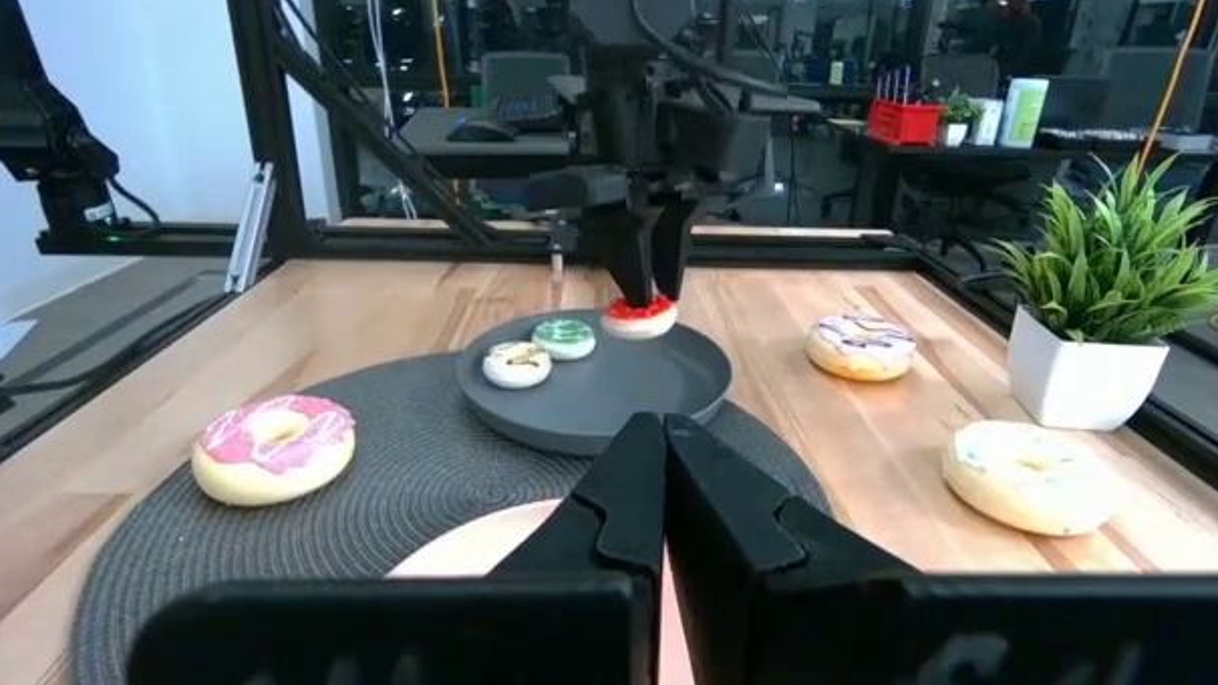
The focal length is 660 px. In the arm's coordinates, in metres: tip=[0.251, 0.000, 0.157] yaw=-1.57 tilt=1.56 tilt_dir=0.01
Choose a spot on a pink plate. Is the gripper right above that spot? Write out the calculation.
Pink plate: pixel (466, 553)
Spot straight below the gripper: below the picture
Gap right in the picture ≈ -0.072 m
Gap up in the picture ≈ 0.141 m
Picture right, in the arm's axes = (cos(yaw), sin(yaw)) = (cos(-1.57), sin(-1.57)) = (0.001, -1.000)
Picture up, in the arm's axes = (-sin(yaw), cos(yaw)) = (1.000, 0.001)
Move = gap right · picture right + gap up · picture up = -0.072 · (0.001, -1.000) + 0.141 · (1.000, 0.001) = (0.141, 0.072) m
Target = tip + move = (0.251, 0.000) + (0.141, 0.072) = (0.392, 0.072) m
Length of the move = √(0.141² + 0.072²) = 0.158 m
Lined up (within 0.02 m)? 0.158 ≥ 0.02, so no
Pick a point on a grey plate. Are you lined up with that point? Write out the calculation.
Grey plate: pixel (667, 373)
Spot straight below the gripper: below the picture
Gap right in the picture ≈ 0.037 m
Gap up in the picture ≈ 0.354 m
Picture right, in the arm's axes = (cos(yaw), sin(yaw)) = (cos(-1.57), sin(-1.57)) = (0.001, -1.000)
Picture up, in the arm's axes = (-sin(yaw), cos(yaw)) = (1.000, 0.001)
Move = gap right · picture right + gap up · picture up = 0.037 · (0.001, -1.000) + 0.354 · (1.000, 0.001) = (0.354, -0.037) m
Target = tip + move = (0.251, 0.000) + (0.354, -0.037) = (0.605, -0.037) m
Length of the move = √(0.354² + (-0.037)²) = 0.356 m
Lined up (within 0.02 m)? 0.356 ≥ 0.02, so no
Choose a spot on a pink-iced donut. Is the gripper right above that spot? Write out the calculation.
Pink-iced donut: pixel (274, 448)
Spot straight below the gripper: below the picture
Gap right in the picture ≈ -0.189 m
Gap up in the picture ≈ 0.208 m
Picture right, in the arm's axes = (cos(yaw), sin(yaw)) = (cos(-1.57), sin(-1.57)) = (0.001, -1.000)
Picture up, in the arm's axes = (-sin(yaw), cos(yaw)) = (1.000, 0.001)
Move = gap right · picture right + gap up · picture up = -0.189 · (0.001, -1.000) + 0.208 · (1.000, 0.001) = (0.208, 0.189) m
Target = tip + move = (0.251, 0.000) + (0.208, 0.189) = (0.459, 0.189) m
Length of the move = √(0.208² + 0.189²) = 0.281 m
Lined up (within 0.02 m)? 0.281 ≥ 0.02, so no
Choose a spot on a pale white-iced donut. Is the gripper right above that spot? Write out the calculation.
Pale white-iced donut: pixel (1021, 472)
Spot straight below the gripper: below the picture
Gap right in the picture ≈ 0.219 m
Gap up in the picture ≈ 0.210 m
Picture right, in the arm's axes = (cos(yaw), sin(yaw)) = (cos(-1.57), sin(-1.57)) = (0.001, -1.000)
Picture up, in the arm's axes = (-sin(yaw), cos(yaw)) = (1.000, 0.001)
Move = gap right · picture right + gap up · picture up = 0.219 · (0.001, -1.000) + 0.210 · (1.000, 0.001) = (0.210, -0.219) m
Target = tip + move = (0.251, 0.000) + (0.210, -0.219) = (0.461, -0.219) m
Length of the move = √(0.210² + (-0.219)²) = 0.303 m
Lined up (within 0.02 m)? 0.303 ≥ 0.02, so no
